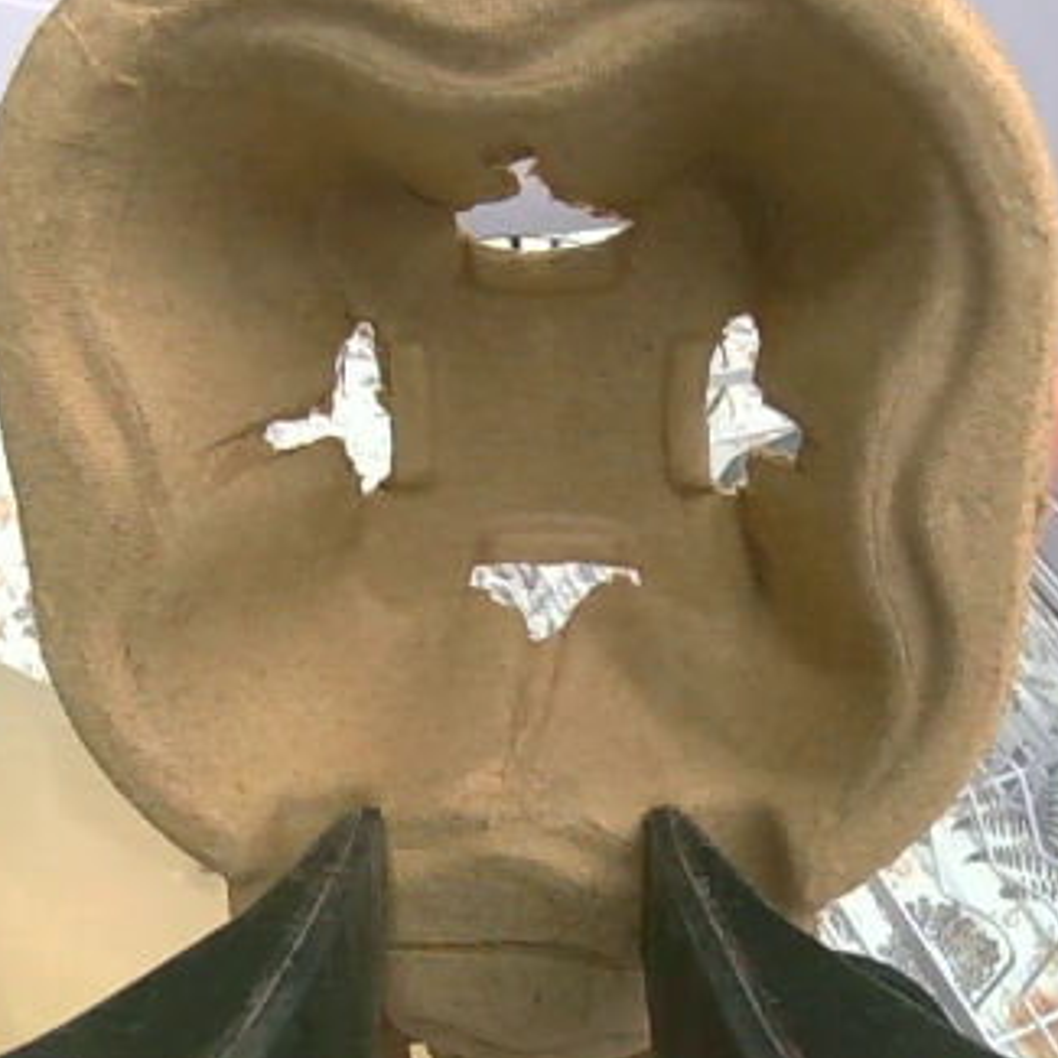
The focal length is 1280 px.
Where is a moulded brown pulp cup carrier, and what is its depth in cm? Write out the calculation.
Position in the image: (255, 118)
Edge pixels: (17, 475), (1046, 475)
Size in pixels = 1046 - 17 = 1029 px
Physical size ≈ 10.3 cm
Depth = focal length * physical size / size in pixels = 1280 * 10.3 / 1029 = 12.8 cm
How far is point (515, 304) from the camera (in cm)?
15.8
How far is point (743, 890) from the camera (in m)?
0.115
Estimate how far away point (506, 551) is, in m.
0.171
